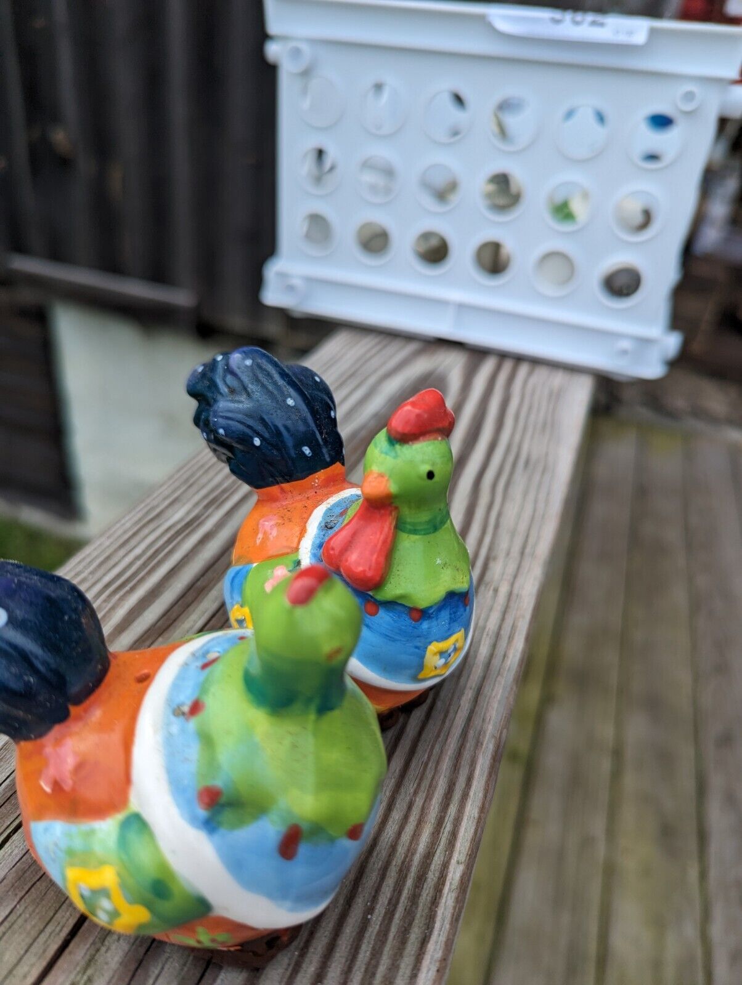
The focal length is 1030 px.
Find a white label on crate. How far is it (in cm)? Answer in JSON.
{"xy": [570, 26], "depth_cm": 61.3}
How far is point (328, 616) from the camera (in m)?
0.282
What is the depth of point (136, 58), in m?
0.831
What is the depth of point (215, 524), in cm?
53.8
